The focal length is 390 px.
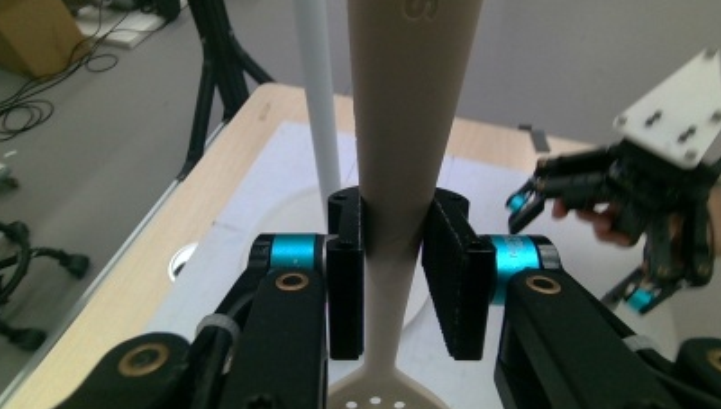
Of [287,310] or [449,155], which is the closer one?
[287,310]

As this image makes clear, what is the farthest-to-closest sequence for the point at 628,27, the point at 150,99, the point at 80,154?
the point at 628,27, the point at 150,99, the point at 80,154

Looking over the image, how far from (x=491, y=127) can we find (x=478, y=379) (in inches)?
14.66

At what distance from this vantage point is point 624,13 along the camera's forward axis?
2122 millimetres

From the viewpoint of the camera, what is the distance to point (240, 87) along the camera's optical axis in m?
1.42

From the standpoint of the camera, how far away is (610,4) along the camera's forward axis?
2181 mm

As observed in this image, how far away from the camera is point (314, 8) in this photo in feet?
0.73

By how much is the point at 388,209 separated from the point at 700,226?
0.946 feet

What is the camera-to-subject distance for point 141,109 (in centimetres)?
158.7

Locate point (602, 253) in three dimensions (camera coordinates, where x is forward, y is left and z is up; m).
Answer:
(0.441, -0.273, -0.055)

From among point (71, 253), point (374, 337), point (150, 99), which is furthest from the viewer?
point (150, 99)

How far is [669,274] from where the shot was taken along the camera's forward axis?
0.26 m

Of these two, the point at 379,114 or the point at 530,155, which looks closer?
the point at 379,114

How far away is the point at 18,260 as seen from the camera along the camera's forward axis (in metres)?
1.02

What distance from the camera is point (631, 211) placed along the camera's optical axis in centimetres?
29.6

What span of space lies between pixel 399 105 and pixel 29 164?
179.1 cm

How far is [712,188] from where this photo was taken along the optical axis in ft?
0.92

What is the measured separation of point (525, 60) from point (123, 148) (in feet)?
5.84

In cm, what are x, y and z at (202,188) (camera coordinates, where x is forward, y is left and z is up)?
(51.4, 20.9, 2.2)

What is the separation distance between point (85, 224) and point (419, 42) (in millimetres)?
1473

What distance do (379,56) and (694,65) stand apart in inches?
12.23

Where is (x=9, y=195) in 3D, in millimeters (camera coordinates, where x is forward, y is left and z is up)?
(1299, 1192, 31)

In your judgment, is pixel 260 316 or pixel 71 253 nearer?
pixel 260 316
